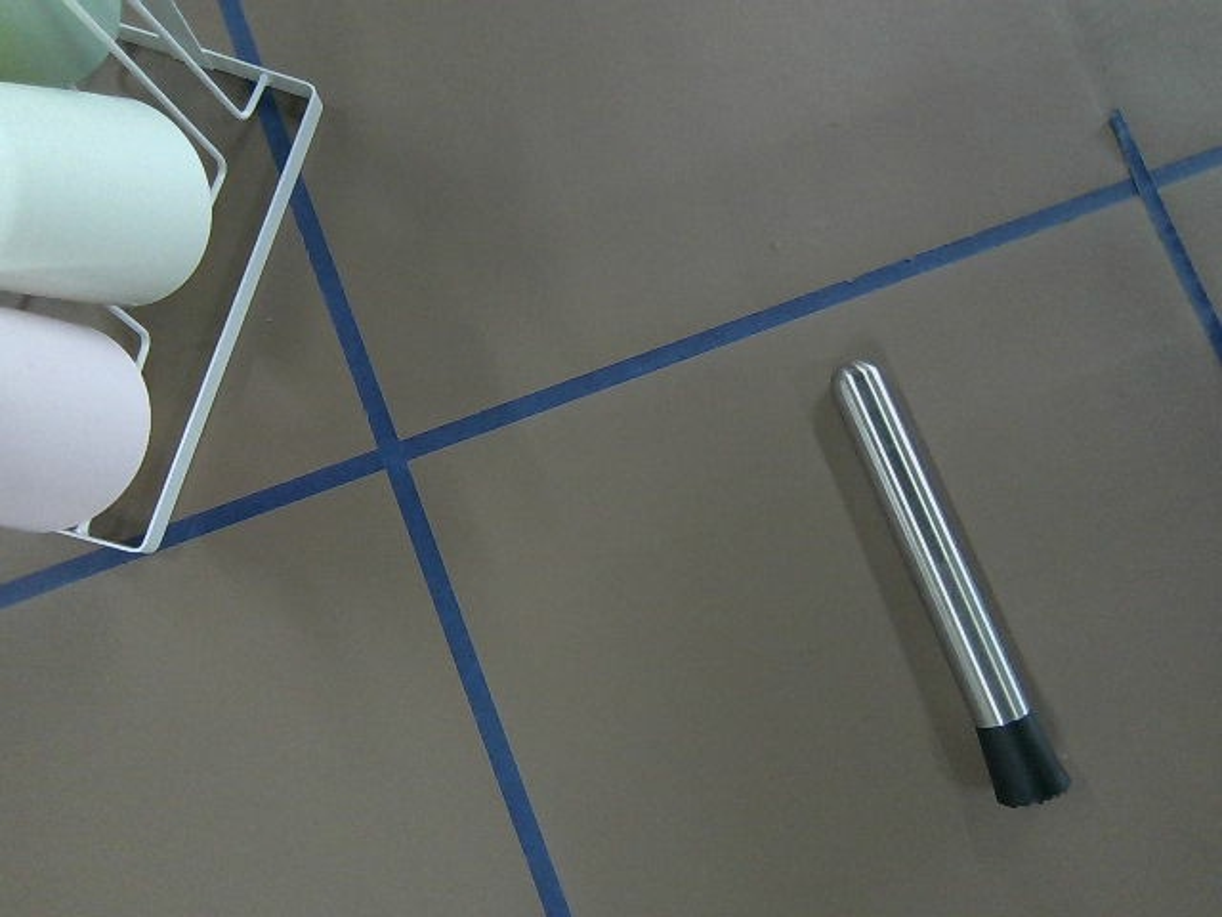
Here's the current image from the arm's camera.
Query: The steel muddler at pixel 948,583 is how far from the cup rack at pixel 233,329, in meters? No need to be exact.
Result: 0.35 m
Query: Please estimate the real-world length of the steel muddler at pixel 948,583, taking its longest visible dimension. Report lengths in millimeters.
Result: 214 mm
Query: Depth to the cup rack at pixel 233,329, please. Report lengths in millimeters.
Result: 406 mm
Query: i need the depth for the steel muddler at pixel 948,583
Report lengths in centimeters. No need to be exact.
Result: 41 cm
